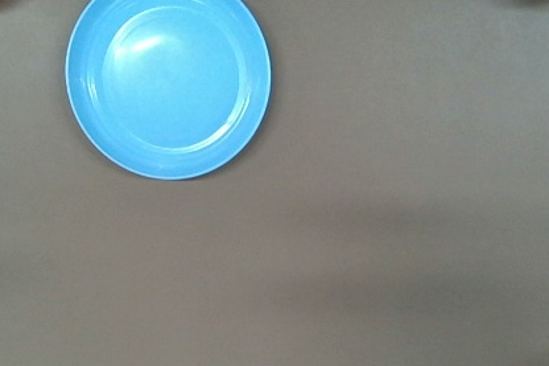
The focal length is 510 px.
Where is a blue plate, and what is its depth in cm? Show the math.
Pixel: (170, 72)
Edge pixels: (95, 146), (240, 1)
Size in pixels = √((240 − 95)² + (146 − 1)²) = 205 px
Physical size ≈ 20.2 cm
Distance = focal length × physical size ÷ size in pixels = 510 × 20.2 ÷ 205 = 50.3 cm
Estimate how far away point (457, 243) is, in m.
0.57
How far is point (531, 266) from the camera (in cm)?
57.8
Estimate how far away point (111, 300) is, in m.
0.58
